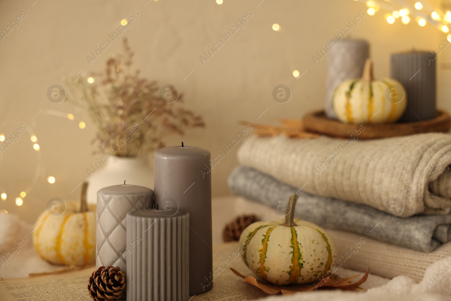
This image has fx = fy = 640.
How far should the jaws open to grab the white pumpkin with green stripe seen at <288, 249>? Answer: Something like 3.9 inches.
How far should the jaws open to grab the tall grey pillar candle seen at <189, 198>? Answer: Something like 2.0 inches.
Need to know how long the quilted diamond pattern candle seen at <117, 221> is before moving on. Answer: That's around 3.4 inches.
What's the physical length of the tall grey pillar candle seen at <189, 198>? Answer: Probably 5.9 inches.
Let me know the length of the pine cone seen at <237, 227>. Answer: Roughly 2.0 inches.
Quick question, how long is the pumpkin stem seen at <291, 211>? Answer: Looks like 1.4 inches.
